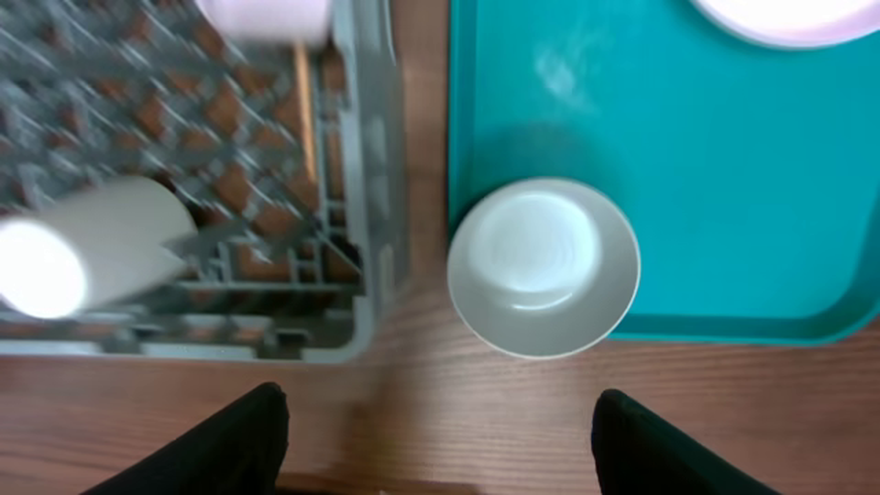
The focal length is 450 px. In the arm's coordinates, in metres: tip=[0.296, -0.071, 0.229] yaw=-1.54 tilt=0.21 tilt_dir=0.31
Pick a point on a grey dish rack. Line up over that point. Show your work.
Grey dish rack: pixel (120, 87)
Where the gripper would land: (458, 224)
Gap right in the image: about -0.233 m
Gap up in the image: about 0.083 m
Image right, in the arm's axes = (cos(yaw), sin(yaw)) = (cos(-1.54), sin(-1.54)) = (0.031, -1.000)
Image up, in the arm's axes = (-sin(yaw), cos(yaw)) = (1.000, 0.031)
Move = gap right * image right + gap up * image up = -0.233 * (0.031, -1.000) + 0.083 * (1.000, 0.031) = (0.076, 0.236) m
Target = tip + move = (0.296, -0.071) + (0.076, 0.236) = (0.372, 0.165) m
Length of the move = sqrt(0.076^2 + 0.236^2) = 0.248 m
Lined up before the move (within 0.02 m)? 0.248 >= 0.02, so no
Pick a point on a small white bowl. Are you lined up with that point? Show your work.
Small white bowl: pixel (545, 266)
Where the gripper would land: (458, 224)
Gap right in the image: about 0.063 m
Gap up in the image: about -0.038 m
Image right, in the arm's axes = (cos(yaw), sin(yaw)) = (cos(-1.54), sin(-1.54)) = (0.031, -1.000)
Image up, in the arm's axes = (-sin(yaw), cos(yaw)) = (1.000, 0.031)
Move = gap right * image right + gap up * image up = 0.063 * (0.031, -1.000) + (-0.038) * (1.000, 0.031) = (-0.036, -0.064) m
Target = tip + move = (0.296, -0.071) + (-0.036, -0.064) = (0.260, -0.135) m
Length of the move = sqrt((-0.036)^2 + (-0.064)^2) = 0.073 m
Lined up (within 0.02 m)? 0.073 >= 0.02, so no
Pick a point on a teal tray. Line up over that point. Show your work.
Teal tray: pixel (717, 128)
Where the gripper would land: (458, 224)
Gap right in the image: about 0.170 m
Gap up in the image: about 0.061 m
Image right, in the arm's axes = (cos(yaw), sin(yaw)) = (cos(-1.54), sin(-1.54)) = (0.031, -1.000)
Image up, in the arm's axes = (-sin(yaw), cos(yaw)) = (1.000, 0.031)
Move = gap right * image right + gap up * image up = 0.170 * (0.031, -1.000) + 0.061 * (1.000, 0.031) = (0.066, -0.168) m
Target = tip + move = (0.296, -0.071) + (0.066, -0.168) = (0.362, -0.239) m
Length of the move = sqrt(0.066^2 + (-0.168)^2) = 0.180 m
Lined up before the move (within 0.02 m)? 0.180 >= 0.02, so no
